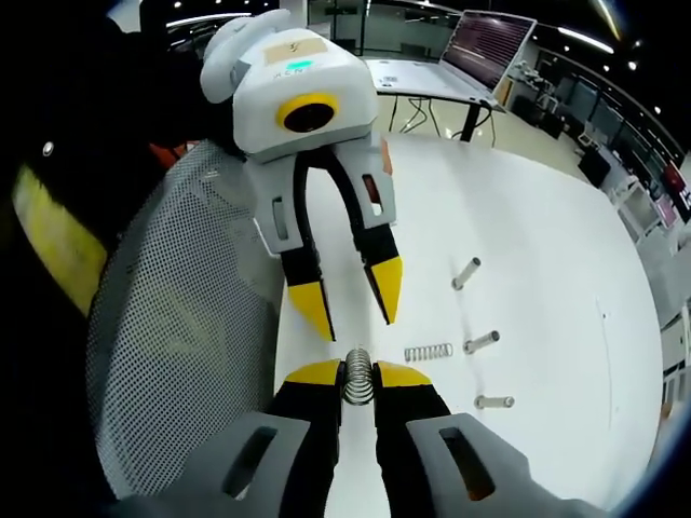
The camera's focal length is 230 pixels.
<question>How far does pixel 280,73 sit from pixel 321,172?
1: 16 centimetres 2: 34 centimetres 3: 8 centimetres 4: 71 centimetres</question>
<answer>2: 34 centimetres</answer>
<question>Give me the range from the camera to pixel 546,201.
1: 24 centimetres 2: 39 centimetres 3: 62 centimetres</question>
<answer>2: 39 centimetres</answer>
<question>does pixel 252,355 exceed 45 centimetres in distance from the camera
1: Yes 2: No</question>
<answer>2: No</answer>
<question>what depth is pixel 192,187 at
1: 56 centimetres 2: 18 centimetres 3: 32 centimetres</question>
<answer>2: 18 centimetres</answer>
